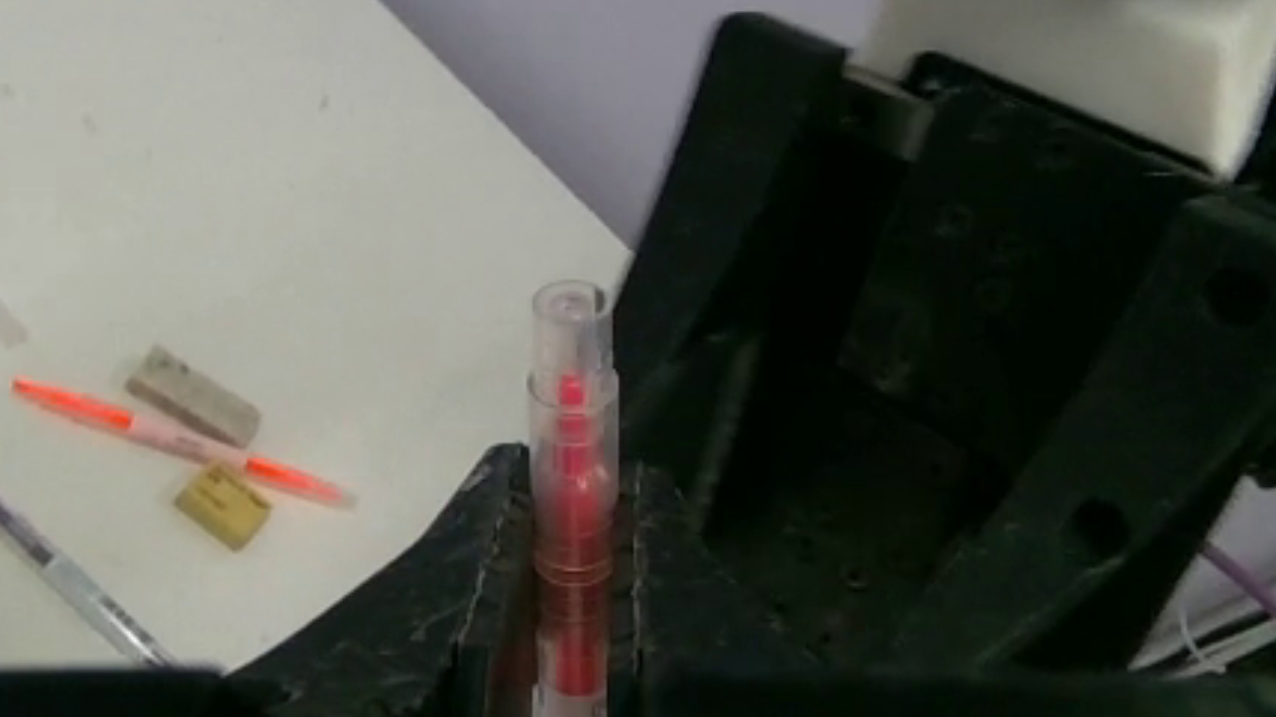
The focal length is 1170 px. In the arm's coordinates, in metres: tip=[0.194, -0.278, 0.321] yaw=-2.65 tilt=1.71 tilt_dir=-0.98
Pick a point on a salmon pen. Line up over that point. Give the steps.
Salmon pen: at (156, 429)
Spot straight below the gripper: below the image
Gap right in the image ~ -0.020 m
Gap up in the image ~ 0.233 m
Image right, in the arm's axes = (cos(yaw), sin(yaw)) = (cos(-2.65), sin(-2.65)) = (-0.882, -0.472)
Image up, in the arm's axes = (-sin(yaw), cos(yaw)) = (0.472, -0.882)
Move = gap right * image right + gap up * image up = -0.020 * (-0.882, -0.472) + 0.233 * (0.472, -0.882) = (0.128, -0.196) m
Target = tip + move = (0.194, -0.278) + (0.128, -0.196) = (0.322, -0.474) m
Distance to move = sqrt(0.128**2 + (-0.196)**2) = 0.234 m
Already lined up (within 0.02 m)? 0.234 >= 0.02, so no
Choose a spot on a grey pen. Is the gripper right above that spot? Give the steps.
Grey pen: at (63, 572)
Spot straight below the gripper: below the image
Gap right in the image ~ -0.029 m
Gap up in the image ~ 0.161 m
Image right, in the arm's axes = (cos(yaw), sin(yaw)) = (cos(-2.65), sin(-2.65)) = (-0.882, -0.472)
Image up, in the arm's axes = (-sin(yaw), cos(yaw)) = (0.472, -0.882)
Move = gap right * image right + gap up * image up = -0.029 * (-0.882, -0.472) + 0.161 * (0.472, -0.882) = (0.102, -0.128) m
Target = tip + move = (0.194, -0.278) + (0.102, -0.128) = (0.296, -0.406) m
Distance to move = sqrt(0.102**2 + (-0.128)**2) = 0.164 m
Lined up (within 0.02 m)? 0.164 >= 0.02, so no
